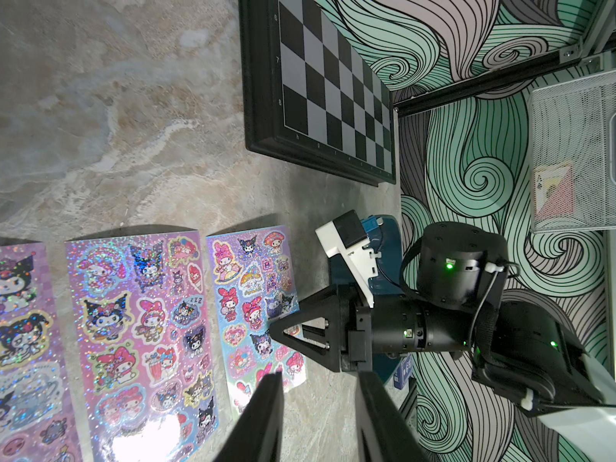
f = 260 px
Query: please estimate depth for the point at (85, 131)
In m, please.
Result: 0.178 metres
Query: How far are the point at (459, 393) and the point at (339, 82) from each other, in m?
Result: 0.767 metres
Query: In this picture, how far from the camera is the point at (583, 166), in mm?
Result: 481 millimetres
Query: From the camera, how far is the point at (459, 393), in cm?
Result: 66.9 centimetres
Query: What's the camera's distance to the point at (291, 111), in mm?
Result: 280 millimetres
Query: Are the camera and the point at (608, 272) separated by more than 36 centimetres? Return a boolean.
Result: true
